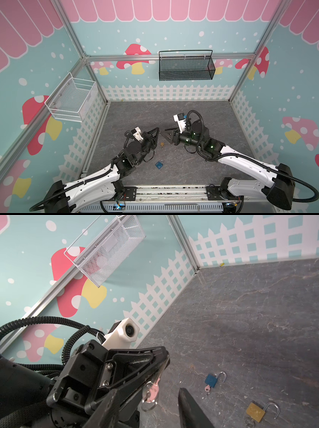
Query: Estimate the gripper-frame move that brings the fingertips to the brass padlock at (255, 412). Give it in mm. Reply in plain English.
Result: 216 millimetres to the right, 176 millimetres down and 92 millimetres forward to reach the brass padlock at (255, 412).
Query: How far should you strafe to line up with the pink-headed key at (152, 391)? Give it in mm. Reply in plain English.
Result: Around 5 millimetres to the right.
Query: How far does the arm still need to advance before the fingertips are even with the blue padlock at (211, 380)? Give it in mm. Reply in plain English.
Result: Around 179 millimetres forward.
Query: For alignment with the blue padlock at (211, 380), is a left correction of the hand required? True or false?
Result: false
